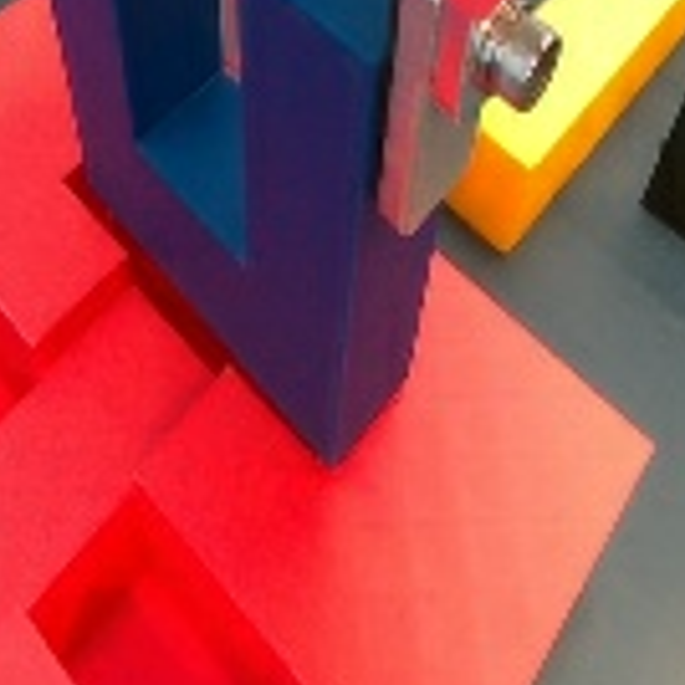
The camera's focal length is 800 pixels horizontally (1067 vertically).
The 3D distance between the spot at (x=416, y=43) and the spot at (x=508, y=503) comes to 11.4cm.
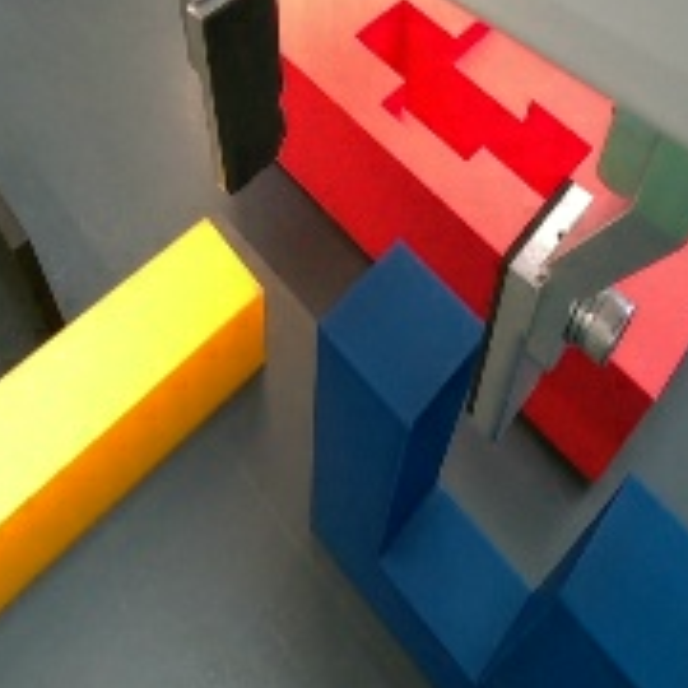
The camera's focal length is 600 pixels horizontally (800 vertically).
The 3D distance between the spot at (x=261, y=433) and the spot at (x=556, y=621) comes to 14.3cm.
